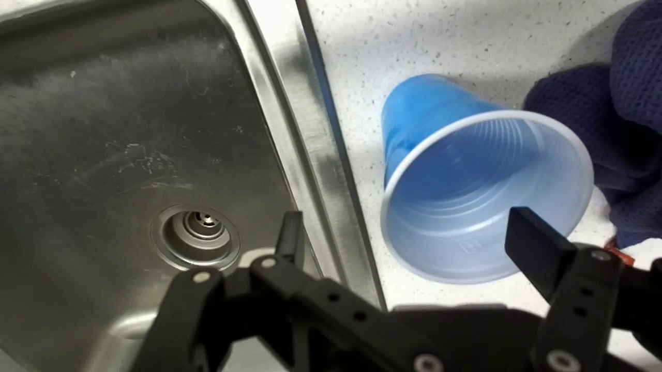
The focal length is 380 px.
Say which is nearer to the lens: point (115, 243) or point (238, 103). Reply in plain English.

Point (238, 103) is closer to the camera.

Let me know the depth of point (442, 30). Use m. Reply in plain English.

Point (442, 30) sits about 0.239 m away.

Estimate the distance between the camera and point (145, 217). Use m. Reply in plain English.

0.473 m.

